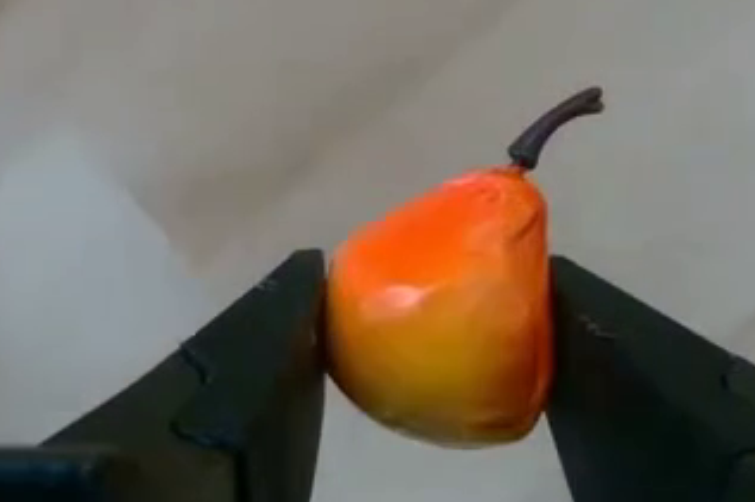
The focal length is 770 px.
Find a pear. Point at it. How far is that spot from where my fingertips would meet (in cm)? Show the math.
Where the fingertips would meet: pixel (424, 295), depth ≈ 11.0 cm
Pear: pixel (439, 324), depth ≈ 8.2 cm
Ahead = object depth - fingertip depth = 8.2 - 11.0 = -2.8 cm
Right of the fingertips ≈ -0.1 cm
Down from the fingertips ≈ -0.2 cm
Distance = √(ahead² + right² + down²) = √((-2.8)² + (-0.1)² + (-0.2)²) = 2.8 cm
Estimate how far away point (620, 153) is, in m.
0.168
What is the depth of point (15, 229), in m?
0.171
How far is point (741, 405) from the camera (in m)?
0.064
